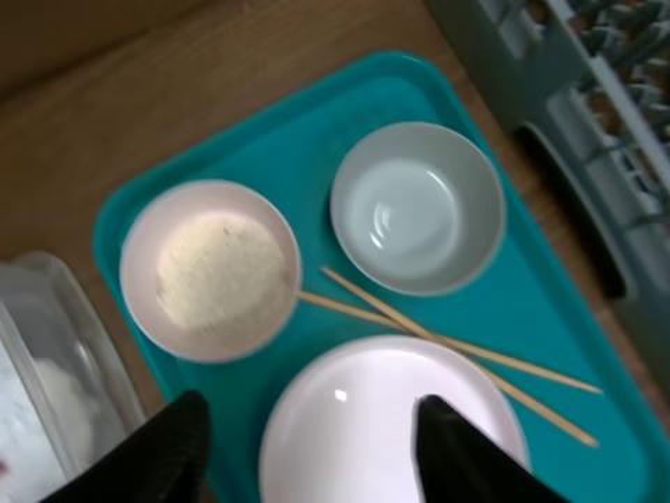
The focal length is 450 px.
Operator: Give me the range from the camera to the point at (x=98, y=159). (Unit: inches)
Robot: 13.9 in, roughly.
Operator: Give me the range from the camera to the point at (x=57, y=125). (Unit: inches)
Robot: 14.0 in, roughly.
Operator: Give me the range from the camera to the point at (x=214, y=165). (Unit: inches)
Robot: 14.0 in, roughly.
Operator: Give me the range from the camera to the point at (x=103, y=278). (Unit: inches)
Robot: 13.4 in, roughly.
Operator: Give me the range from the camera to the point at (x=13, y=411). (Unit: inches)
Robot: 11.5 in, roughly.
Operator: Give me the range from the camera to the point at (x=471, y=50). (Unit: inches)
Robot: 14.3 in, roughly.
